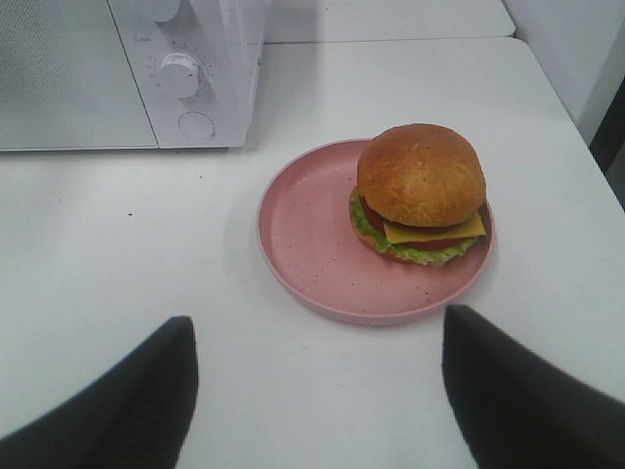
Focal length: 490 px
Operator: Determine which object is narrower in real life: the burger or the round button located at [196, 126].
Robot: the round button
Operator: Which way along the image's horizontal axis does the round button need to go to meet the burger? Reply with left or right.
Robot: right
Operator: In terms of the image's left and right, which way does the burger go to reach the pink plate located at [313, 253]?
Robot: left
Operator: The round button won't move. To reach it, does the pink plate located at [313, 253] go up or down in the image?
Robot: up
